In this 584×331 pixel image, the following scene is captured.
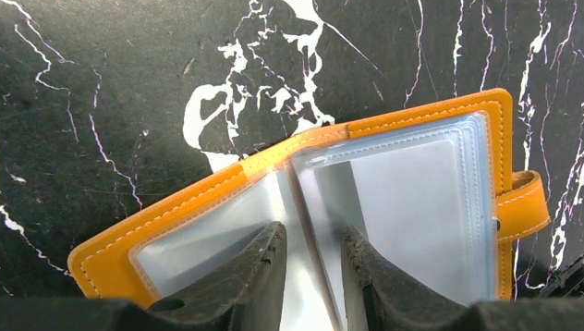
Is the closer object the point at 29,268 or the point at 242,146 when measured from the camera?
the point at 29,268

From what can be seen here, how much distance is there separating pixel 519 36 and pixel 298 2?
0.141 meters

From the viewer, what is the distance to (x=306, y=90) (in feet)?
0.477

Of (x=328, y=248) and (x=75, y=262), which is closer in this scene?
(x=75, y=262)

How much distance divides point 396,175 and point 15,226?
114mm

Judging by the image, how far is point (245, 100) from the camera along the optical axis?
0.439ft

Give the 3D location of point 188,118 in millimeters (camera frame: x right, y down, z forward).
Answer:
(-31, -14, 125)

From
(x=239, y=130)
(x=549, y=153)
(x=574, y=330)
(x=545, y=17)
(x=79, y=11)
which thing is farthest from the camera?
(x=549, y=153)

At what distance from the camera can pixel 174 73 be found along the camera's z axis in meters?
0.120

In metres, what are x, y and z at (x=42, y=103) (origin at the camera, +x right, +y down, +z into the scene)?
(-0.063, -0.016, 0.105)

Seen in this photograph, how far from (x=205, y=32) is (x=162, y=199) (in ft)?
0.171

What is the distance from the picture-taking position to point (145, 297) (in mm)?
124

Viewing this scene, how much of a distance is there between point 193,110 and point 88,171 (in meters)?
0.034

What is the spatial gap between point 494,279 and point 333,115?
0.095m

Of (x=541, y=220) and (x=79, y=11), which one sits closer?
(x=79, y=11)

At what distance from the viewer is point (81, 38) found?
0.349ft

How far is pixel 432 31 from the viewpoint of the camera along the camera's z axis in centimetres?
17.3

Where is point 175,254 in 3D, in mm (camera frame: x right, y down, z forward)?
(-36, 28, 126)

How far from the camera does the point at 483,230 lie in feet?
0.482

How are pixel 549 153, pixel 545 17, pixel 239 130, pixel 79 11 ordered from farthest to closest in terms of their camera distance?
1. pixel 549 153
2. pixel 545 17
3. pixel 239 130
4. pixel 79 11

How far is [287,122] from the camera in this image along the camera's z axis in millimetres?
144

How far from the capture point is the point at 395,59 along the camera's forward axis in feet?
0.542

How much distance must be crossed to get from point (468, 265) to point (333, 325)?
0.065 metres
